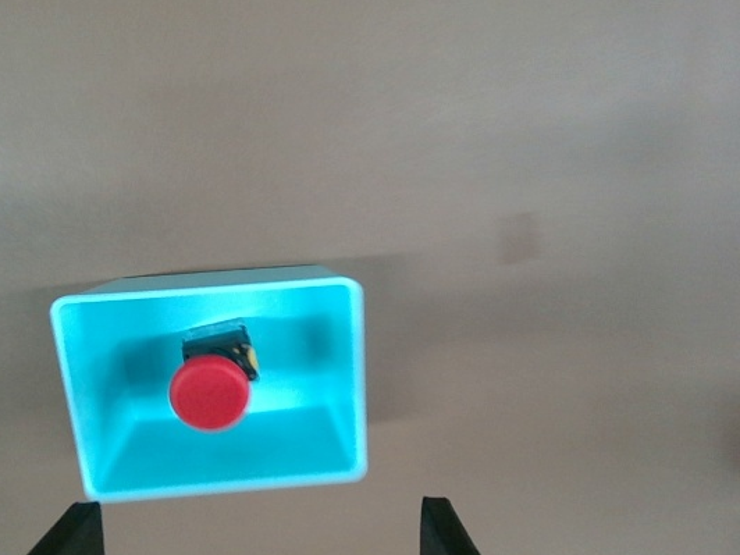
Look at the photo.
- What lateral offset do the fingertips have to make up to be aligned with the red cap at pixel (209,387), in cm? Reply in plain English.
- The sideways correction needed to align the end effector with the red cap at pixel (209,387) is 3.2 centimeters left.
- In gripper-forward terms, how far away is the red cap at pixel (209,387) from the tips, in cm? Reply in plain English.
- In the gripper's forward direction, the gap from the tips to the red cap at pixel (209,387) measures 9.1 centimeters.
